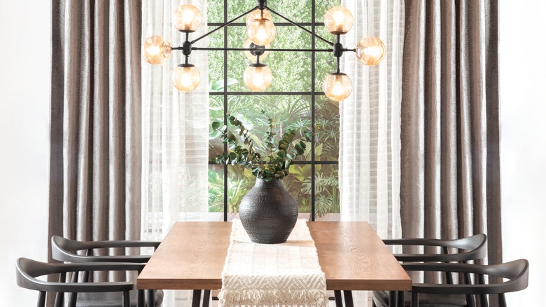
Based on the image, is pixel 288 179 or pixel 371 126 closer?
pixel 371 126

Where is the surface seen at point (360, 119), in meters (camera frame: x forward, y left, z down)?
(3.40, -0.53, -0.20)

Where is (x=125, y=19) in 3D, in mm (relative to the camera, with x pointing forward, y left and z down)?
(3344, 870, -792)

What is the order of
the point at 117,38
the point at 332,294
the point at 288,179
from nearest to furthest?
the point at 117,38, the point at 332,294, the point at 288,179

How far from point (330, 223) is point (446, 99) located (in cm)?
105

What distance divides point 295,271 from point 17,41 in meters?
2.40

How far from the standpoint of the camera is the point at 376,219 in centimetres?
345

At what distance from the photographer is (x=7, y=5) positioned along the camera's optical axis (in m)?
3.34

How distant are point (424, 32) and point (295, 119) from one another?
351cm

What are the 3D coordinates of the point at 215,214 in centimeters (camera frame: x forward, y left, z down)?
(624, 63, 67)

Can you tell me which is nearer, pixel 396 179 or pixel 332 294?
pixel 396 179

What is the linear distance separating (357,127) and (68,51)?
1.75m

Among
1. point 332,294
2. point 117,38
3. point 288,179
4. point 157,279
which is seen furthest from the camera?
point 288,179

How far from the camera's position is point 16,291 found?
3.50 metres

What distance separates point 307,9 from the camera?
659 centimetres

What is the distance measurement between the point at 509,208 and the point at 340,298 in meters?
1.41

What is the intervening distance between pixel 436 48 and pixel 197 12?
1711 mm

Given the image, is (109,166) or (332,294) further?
(332,294)

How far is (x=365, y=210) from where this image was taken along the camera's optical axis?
3416 millimetres

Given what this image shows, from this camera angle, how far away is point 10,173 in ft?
11.3

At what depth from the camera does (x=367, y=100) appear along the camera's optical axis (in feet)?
11.1

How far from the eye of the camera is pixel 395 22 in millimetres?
3359

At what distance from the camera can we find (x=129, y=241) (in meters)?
2.83
